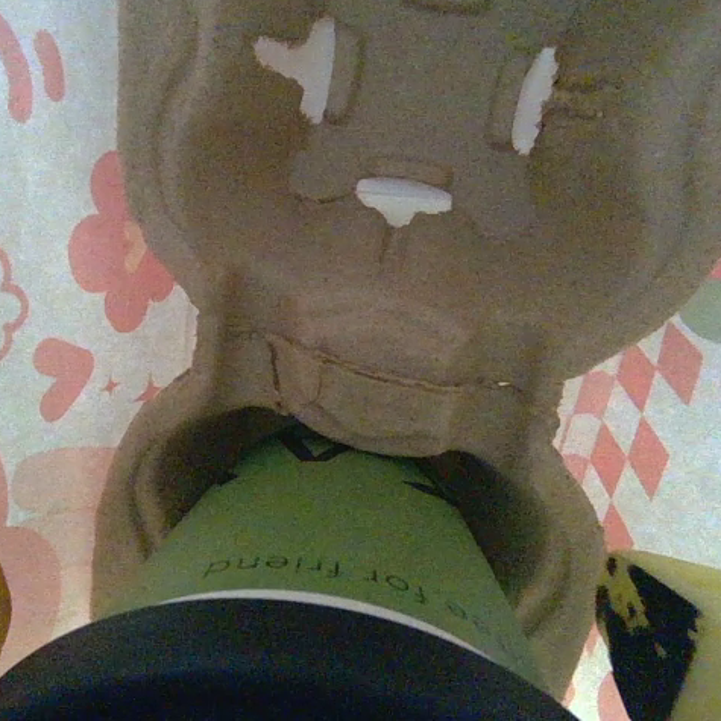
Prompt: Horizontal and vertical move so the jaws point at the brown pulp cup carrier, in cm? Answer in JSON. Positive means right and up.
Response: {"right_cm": 2.1, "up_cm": 3.1}

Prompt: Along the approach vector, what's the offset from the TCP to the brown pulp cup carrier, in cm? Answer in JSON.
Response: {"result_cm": 2.4}

